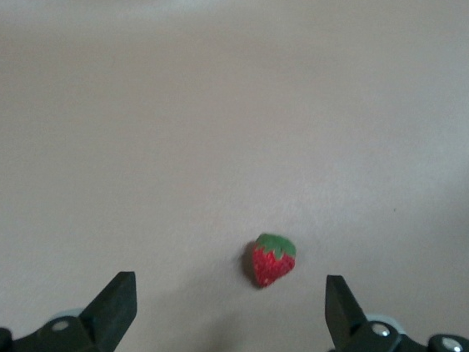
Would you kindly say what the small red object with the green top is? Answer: A strawberry, possibly a toy one
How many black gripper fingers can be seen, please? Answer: Two
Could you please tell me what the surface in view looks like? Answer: Plain, smooth and pale beige-grey
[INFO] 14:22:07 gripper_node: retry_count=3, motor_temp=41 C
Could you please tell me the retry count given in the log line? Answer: 3
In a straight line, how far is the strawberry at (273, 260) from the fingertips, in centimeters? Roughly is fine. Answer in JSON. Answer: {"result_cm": 6}
